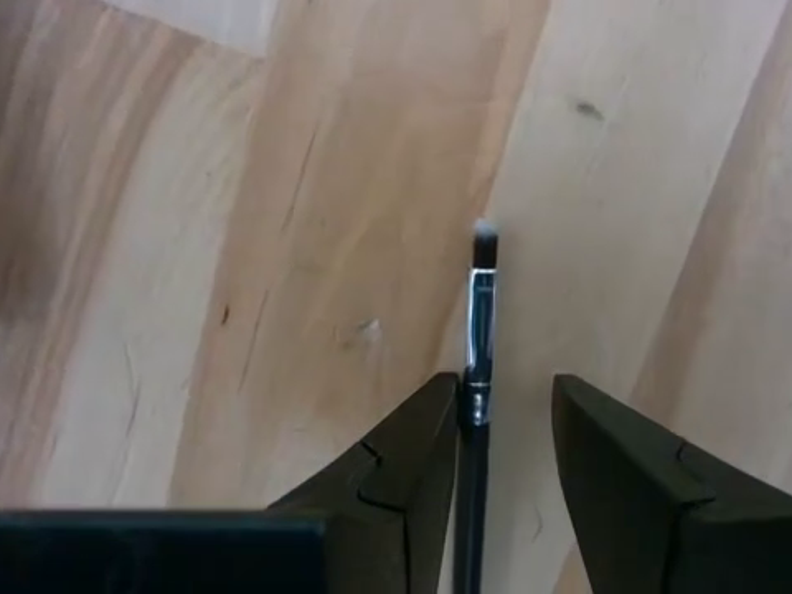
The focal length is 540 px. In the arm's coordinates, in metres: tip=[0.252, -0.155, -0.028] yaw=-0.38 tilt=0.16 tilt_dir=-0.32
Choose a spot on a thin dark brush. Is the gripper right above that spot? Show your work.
Thin dark brush: pixel (479, 357)
Spot straight below the gripper: (505, 395)
Offset right in the image ≈ -0.008 m
Offset up in the image ≈ 0.014 m
Image right, in the arm's axes = (cos(yaw), sin(yaw)) = (cos(-0.38), sin(-0.38)) = (0.929, -0.371)
Image up, in the arm's axes = (-sin(yaw), cos(yaw)) = (0.371, 0.929)
Move = offset right × image right + offset up × image up = -0.008 × (0.929, -0.371) + 0.014 × (0.371, 0.929) = (-0.002, 0.016) m
Goal = tip + move = (0.252, -0.155) + (-0.002, 0.016) = (0.250, -0.139) m
Distance to move = √((-0.002)² + 0.016²) = 0.016 m
Lined up (within 0.02 m)? 0.016 < 0.02, so yes
